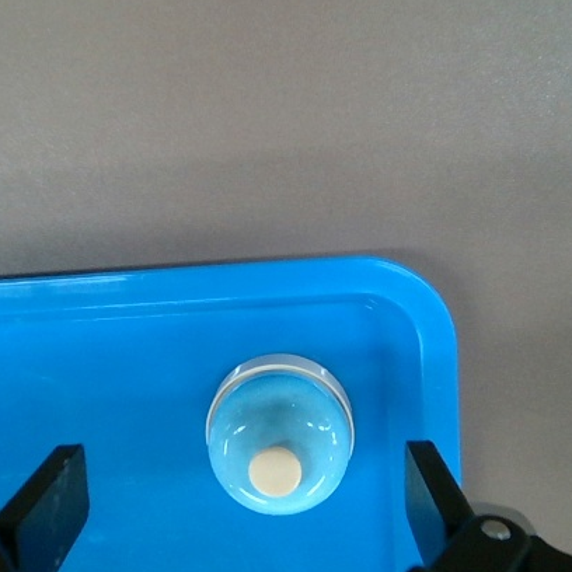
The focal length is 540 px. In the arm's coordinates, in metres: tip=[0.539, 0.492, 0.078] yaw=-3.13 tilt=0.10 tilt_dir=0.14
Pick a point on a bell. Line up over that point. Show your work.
Bell: pixel (281, 433)
Going straight down, the gripper lands at: (265, 390)
Offset right in the image: about 0.007 m
Offset up in the image: about -0.014 m
Image right, in the arm's axes = (cos(yaw), sin(yaw)) = (cos(-3.13), sin(-3.13)) = (-1.000, -0.012)
Image up, in the arm's axes = (-sin(yaw), cos(yaw)) = (0.012, -1.000)
Move = offset right * image right + offset up * image up = 0.007 * (-1.000, -0.012) + (-0.014) * (0.012, -1.000) = (-0.007, 0.014) m
Target = tip + move = (0.539, 0.492) + (-0.007, 0.014) = (0.532, 0.506) m
Distance to move = sqrt((-0.007)^2 + 0.014^2) = 0.016 m
Lined up already (within 0.02 m)? 0.016 < 0.02, so yes
